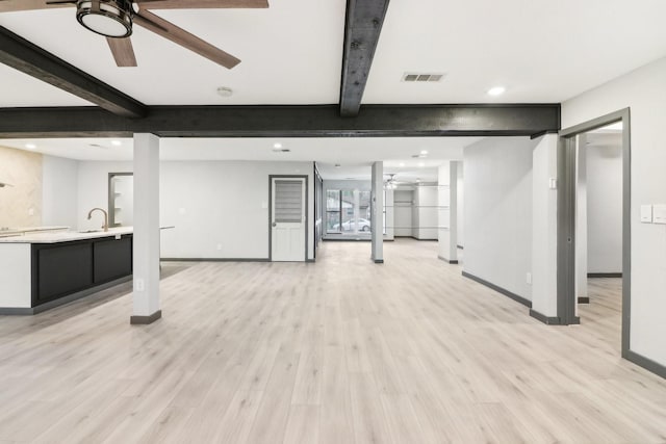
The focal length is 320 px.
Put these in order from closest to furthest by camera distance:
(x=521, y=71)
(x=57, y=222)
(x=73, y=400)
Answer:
(x=73, y=400) < (x=521, y=71) < (x=57, y=222)

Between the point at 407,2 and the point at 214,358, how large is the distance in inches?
112

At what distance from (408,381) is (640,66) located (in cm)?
303

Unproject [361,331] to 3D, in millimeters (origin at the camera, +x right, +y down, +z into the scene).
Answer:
(293, 1118, 3242)

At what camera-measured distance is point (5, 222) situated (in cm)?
585

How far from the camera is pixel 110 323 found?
3443 mm

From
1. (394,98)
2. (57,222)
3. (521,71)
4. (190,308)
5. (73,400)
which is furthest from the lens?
(57,222)

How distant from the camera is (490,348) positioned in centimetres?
281

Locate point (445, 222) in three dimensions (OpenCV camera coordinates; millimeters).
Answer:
(2807, 0, 7879)

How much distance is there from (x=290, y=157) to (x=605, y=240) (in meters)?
6.12

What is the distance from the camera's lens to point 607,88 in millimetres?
2826

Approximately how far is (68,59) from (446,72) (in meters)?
2.95

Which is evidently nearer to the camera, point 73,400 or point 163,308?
point 73,400

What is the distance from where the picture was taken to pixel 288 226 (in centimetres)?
746

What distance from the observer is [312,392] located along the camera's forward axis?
213 cm

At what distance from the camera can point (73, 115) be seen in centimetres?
344

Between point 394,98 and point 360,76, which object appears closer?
point 360,76

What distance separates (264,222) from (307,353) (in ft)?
16.5

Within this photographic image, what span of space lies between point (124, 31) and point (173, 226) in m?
6.15

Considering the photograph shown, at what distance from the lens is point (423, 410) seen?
193 centimetres

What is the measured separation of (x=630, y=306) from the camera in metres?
2.57

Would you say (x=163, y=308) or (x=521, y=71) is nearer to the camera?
(x=521, y=71)

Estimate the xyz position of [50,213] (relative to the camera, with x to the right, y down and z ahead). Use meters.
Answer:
(-6.02, -0.18, 6.75)
